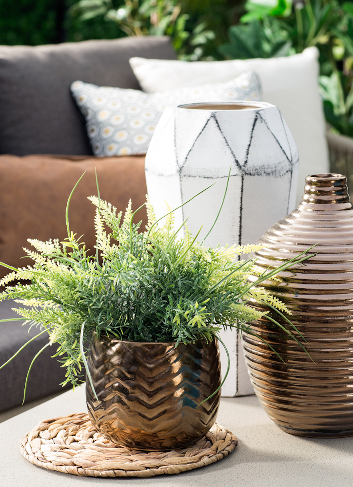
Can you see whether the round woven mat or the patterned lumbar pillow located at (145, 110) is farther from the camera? the patterned lumbar pillow
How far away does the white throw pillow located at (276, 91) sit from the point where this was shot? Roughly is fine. 6 ft
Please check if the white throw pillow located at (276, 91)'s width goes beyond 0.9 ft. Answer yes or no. yes
